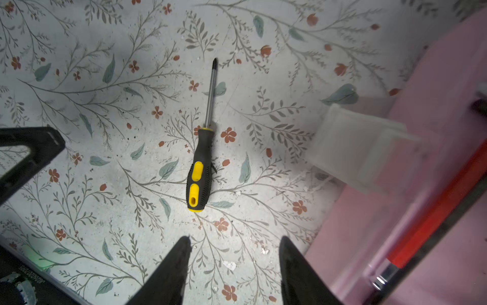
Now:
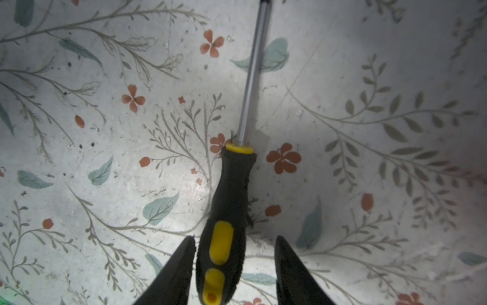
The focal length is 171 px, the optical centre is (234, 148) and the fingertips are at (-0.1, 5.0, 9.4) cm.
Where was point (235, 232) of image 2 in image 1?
[204, 166]
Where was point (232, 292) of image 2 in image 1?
[204, 200]
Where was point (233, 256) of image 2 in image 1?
[203, 178]
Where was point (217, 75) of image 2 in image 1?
[196, 98]
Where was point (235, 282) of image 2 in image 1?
[205, 193]
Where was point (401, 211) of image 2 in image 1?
[285, 155]
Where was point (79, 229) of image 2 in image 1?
[121, 188]
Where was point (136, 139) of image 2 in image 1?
[157, 132]
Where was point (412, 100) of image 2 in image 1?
[279, 103]
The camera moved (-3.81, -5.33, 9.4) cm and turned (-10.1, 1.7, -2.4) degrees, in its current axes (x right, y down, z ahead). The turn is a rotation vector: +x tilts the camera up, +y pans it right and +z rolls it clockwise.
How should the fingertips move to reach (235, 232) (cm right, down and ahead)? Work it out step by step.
In image 1: (204, 166)
Lens distortion: small
Corrected for the turn = (204, 166) rotated by (10.1, -1.7, 2.4) degrees = (199, 134)
Shift in y = 134 - 232 = -98 px
Pixels from centre = 134 - 148 = -14 px
Depth = (focal length * move down - pixels from centre * move ahead) / shift = (171 * (-5.33) - (-14) * 9.4) / (-98) = (-911.43 - (-131.6)) / (-98) = -779.83 / (-98) = 8.0 cm
Right of the camera ~ 0.0 cm
Down from the camera ~ 3.6 cm
From the fingertips = (right, down, depth) - fingertips = (0.0, 3.6, 8.0) - (-0.1, 5.0, 9.4) = (0.1, -1.4, -1.4) cm
Would the fingertips close on that exact spot? no
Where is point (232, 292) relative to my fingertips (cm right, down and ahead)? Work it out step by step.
In image 1: (204, 200)
Lens distortion: small
Corrected for the turn = (204, 200) rotated by (10.1, -1.7, 2.4) degrees = (198, 167)
Shift in y = 167 - 292 = -125 px
Pixels from centre = 167 - 148 = 19 px
Depth = (focal length * move down - pixels from centre * move ahead) / shift = (171 * (-5.33) - 19 * 9.4) / (-125) = (-911.43 - 178.6) / (-125) = -1090.03 / (-125) = 8.7 cm
Right of the camera ~ -0.1 cm
Down from the camera ~ 6.9 cm
From the fingertips = (right, down, depth) - fingertips = (-0.1, 6.9, 8.7) - (-0.1, 5.0, 9.4) = (0.0, 1.9, -0.7) cm
Would the fingertips close on that exact spot? maybe
